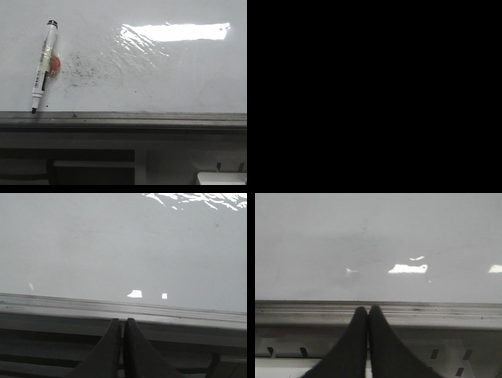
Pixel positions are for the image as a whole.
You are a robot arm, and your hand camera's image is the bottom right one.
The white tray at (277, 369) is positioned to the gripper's left.
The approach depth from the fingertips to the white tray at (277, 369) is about 0.130 meters.
